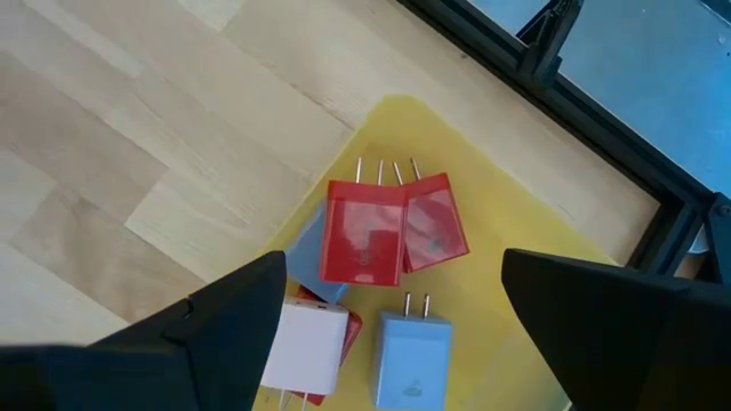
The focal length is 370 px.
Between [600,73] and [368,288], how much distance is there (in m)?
0.25

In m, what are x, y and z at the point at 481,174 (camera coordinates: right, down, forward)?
(0.087, -0.022, 0.273)

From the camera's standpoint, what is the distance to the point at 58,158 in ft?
0.78

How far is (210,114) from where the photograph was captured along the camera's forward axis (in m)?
0.25

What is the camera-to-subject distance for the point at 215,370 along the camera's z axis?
0.07 m

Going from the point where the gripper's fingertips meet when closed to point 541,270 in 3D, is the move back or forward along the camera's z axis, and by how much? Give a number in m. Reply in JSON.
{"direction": "back", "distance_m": 0.022}

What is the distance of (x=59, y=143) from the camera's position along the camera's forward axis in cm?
23.7

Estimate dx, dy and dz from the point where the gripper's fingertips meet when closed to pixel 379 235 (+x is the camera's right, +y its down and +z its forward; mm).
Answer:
(-2, -1, 94)

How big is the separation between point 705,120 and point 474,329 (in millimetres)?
264

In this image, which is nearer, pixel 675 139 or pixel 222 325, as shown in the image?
pixel 222 325

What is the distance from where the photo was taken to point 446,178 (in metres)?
0.24

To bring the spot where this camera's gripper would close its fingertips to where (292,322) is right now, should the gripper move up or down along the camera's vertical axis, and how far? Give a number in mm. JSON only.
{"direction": "down", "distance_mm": 44}

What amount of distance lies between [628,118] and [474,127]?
13.6cm

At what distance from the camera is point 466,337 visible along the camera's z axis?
0.866 feet

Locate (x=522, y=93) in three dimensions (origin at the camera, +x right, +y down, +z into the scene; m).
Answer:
(0.119, -0.083, 0.277)

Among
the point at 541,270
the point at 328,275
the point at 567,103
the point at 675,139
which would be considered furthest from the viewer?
the point at 675,139

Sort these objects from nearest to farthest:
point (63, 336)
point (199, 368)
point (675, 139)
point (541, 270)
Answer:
point (199, 368) < point (541, 270) < point (63, 336) < point (675, 139)

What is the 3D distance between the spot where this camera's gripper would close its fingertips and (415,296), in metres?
0.16

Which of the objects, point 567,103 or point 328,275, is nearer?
point 328,275

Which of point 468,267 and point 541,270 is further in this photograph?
point 468,267

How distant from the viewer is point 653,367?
0.196ft

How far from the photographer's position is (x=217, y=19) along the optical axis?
0.26 metres

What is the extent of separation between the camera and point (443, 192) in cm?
23.7

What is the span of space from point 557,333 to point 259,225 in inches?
7.98

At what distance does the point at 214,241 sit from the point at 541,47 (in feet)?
0.85

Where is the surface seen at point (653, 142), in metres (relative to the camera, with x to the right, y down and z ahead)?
(0.236, -0.050, 0.298)

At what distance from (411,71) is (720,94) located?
271mm
